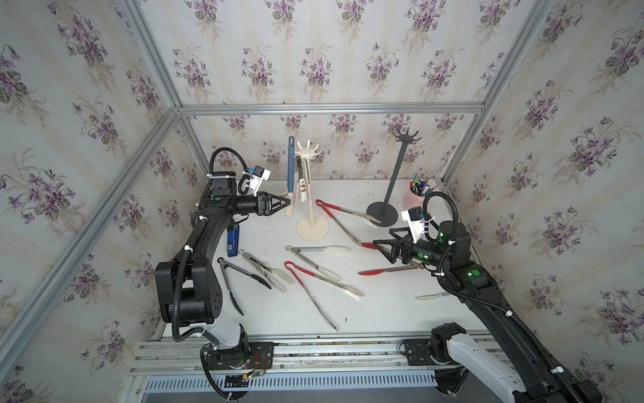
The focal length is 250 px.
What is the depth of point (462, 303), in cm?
54.3
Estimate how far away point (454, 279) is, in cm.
54.4
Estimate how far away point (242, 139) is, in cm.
109.8
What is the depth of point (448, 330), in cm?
67.2
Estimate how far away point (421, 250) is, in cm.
63.8
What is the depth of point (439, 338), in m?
0.67
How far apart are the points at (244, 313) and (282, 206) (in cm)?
39.7
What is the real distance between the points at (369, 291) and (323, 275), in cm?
17.4
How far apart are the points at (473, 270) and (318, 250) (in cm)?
55.3
